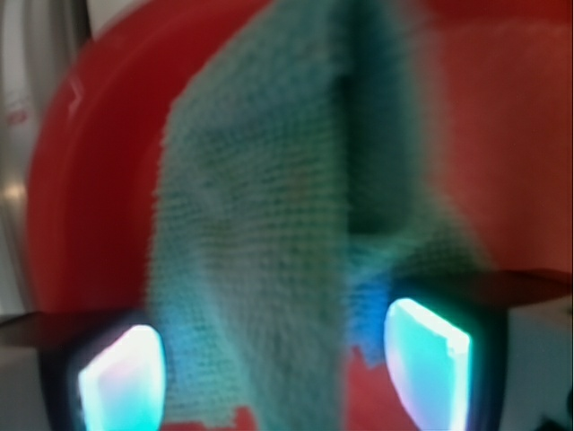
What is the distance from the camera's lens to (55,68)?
0.078 meters

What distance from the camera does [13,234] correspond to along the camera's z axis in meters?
0.079

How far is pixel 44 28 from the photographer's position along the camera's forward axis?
0.254 feet

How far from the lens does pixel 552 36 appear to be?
0.222 feet

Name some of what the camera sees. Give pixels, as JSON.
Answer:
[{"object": "blue cloth", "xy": [260, 252]}]

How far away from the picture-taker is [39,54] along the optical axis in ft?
0.255

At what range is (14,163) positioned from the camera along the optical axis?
79 mm

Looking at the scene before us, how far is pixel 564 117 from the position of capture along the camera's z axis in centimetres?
7.0
